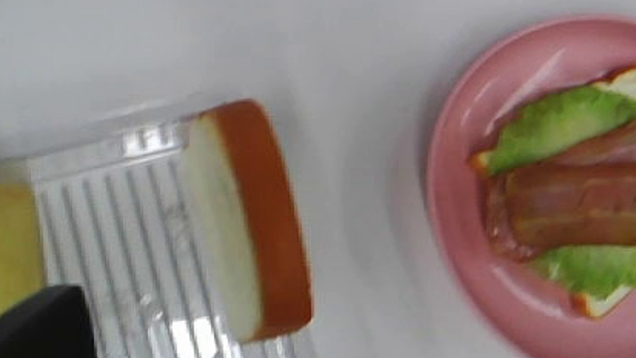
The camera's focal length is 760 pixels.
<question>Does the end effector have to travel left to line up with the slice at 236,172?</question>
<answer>yep</answer>
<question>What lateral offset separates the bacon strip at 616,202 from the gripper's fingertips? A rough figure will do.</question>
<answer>5 in to the right</answer>
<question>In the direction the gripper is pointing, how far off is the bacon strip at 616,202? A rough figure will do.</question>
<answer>around 10 in</answer>
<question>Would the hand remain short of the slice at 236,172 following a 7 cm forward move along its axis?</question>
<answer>yep</answer>
